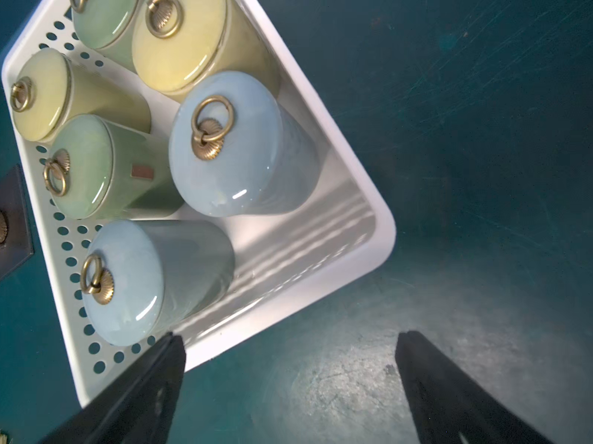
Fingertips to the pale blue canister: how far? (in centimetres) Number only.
10.1
